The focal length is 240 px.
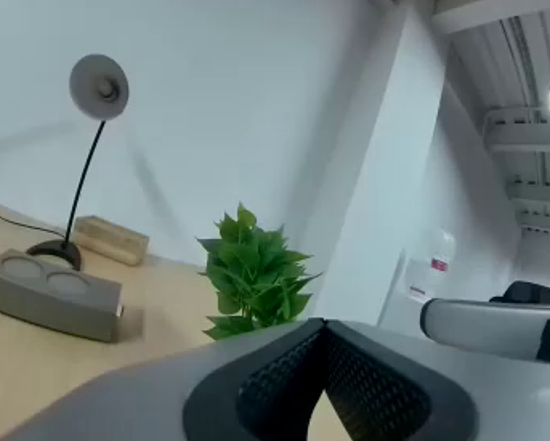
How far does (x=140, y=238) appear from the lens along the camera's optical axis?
752 millimetres

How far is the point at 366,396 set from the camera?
0.07 meters

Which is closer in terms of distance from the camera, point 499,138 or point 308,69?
point 308,69

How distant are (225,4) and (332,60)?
1.888 ft

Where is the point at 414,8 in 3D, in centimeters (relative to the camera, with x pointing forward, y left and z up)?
(97.5, -76.8, 125.4)

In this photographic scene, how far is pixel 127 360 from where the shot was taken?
34.0cm

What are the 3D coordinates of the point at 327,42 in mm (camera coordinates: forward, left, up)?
(1021, -238, 897)

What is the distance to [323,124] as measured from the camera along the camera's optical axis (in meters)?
1.11

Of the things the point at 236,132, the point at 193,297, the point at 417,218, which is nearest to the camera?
the point at 193,297

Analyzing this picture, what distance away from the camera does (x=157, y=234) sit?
0.87 meters

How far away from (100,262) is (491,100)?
3.19 metres

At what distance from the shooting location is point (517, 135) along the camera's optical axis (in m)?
1.76

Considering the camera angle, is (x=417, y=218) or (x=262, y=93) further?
(x=417, y=218)

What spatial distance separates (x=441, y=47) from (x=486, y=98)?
1.23 metres

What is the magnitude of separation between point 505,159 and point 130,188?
4.22 meters

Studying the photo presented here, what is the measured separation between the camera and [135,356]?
0.36 metres

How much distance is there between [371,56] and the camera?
1.11 metres
